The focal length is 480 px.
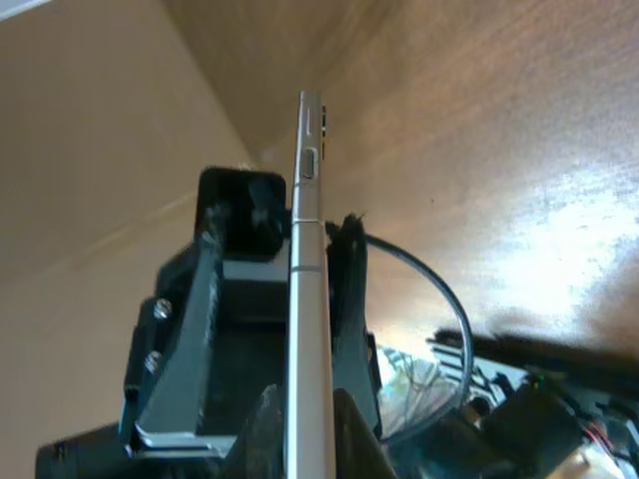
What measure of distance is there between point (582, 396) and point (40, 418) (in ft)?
2.59

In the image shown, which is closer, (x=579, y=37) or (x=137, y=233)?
(x=579, y=37)

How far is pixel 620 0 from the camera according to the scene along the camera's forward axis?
0.745 feet

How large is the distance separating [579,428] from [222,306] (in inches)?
12.62

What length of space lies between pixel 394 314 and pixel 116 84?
24.62 inches

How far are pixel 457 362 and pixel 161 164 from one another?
1.954 feet

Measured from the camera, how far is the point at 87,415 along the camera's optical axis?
78.7cm

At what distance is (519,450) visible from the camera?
14.05 inches

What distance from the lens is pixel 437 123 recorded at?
1.287 feet

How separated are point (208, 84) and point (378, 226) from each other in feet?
1.60

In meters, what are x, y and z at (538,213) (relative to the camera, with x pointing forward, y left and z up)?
(0.347, -0.160, 0.019)

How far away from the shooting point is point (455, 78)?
1.143 ft

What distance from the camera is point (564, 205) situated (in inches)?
12.70

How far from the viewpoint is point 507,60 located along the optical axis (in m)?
0.30

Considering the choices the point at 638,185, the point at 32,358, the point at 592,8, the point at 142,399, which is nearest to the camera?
the point at 142,399

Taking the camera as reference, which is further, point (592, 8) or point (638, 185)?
point (638, 185)

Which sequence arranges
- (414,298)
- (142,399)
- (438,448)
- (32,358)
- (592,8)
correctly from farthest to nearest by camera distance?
(32,358)
(414,298)
(438,448)
(592,8)
(142,399)

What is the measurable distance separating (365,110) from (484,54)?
174 mm

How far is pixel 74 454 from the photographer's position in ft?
0.75

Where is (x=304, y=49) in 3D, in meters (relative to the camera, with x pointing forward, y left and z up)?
(0.518, 0.017, 0.208)

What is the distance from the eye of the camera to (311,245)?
0.363 ft

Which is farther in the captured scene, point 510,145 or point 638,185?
point 510,145

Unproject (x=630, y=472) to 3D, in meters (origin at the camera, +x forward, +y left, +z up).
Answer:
(0.345, -0.226, -0.169)
